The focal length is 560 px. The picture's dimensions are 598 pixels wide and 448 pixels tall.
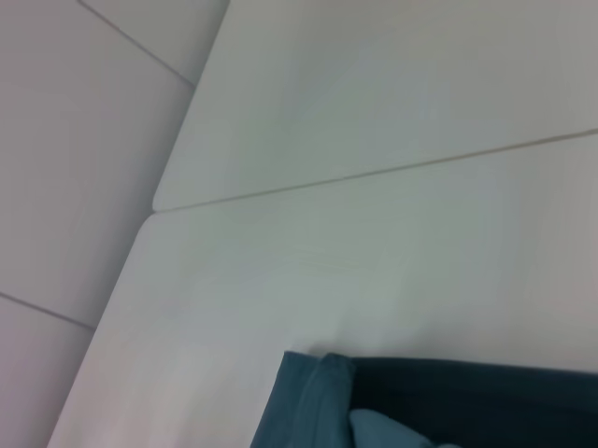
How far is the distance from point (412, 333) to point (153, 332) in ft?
1.122

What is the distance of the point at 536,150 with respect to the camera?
375 millimetres

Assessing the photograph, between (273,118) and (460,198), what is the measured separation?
0.302m

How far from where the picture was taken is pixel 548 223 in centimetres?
34.6

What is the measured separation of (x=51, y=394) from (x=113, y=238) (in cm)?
21.4

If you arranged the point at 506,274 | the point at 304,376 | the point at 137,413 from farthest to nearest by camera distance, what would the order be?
the point at 137,413 > the point at 304,376 > the point at 506,274

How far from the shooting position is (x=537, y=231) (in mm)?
348

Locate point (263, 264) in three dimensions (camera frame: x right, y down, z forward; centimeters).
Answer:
(-3.9, 3.6, 53.4)

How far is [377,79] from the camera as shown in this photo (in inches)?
21.11

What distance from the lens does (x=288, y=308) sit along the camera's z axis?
1.575 feet

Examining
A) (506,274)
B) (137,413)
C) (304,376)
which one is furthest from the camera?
(137,413)

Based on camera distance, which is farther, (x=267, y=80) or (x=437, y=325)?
(x=267, y=80)

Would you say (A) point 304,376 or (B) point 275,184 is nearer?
(A) point 304,376

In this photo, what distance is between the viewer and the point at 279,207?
0.556 meters

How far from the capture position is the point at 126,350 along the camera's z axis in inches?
25.40

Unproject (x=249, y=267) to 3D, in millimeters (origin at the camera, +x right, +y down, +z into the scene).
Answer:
(-53, 40, 546)

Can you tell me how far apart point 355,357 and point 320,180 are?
188mm

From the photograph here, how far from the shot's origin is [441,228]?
40.2 centimetres

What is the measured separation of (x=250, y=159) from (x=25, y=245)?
1.027 feet

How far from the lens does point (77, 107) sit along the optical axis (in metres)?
0.757

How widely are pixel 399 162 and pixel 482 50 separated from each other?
109 millimetres

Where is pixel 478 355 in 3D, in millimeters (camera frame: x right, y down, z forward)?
(103, 76, 338)

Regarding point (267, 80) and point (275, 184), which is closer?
point (275, 184)
